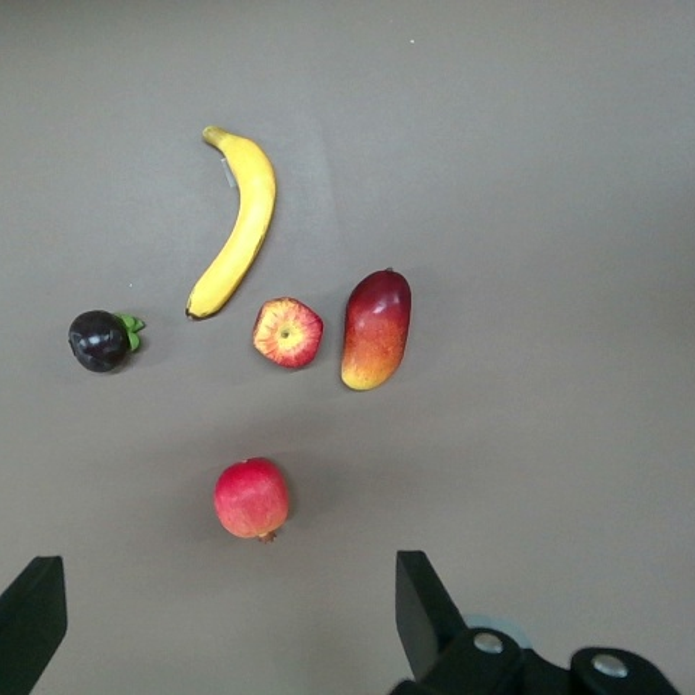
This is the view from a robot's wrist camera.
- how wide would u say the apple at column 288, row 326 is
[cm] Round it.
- The apple at column 288, row 326: about 6 cm.
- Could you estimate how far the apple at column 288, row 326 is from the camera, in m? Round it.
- Its depth is about 0.54 m.
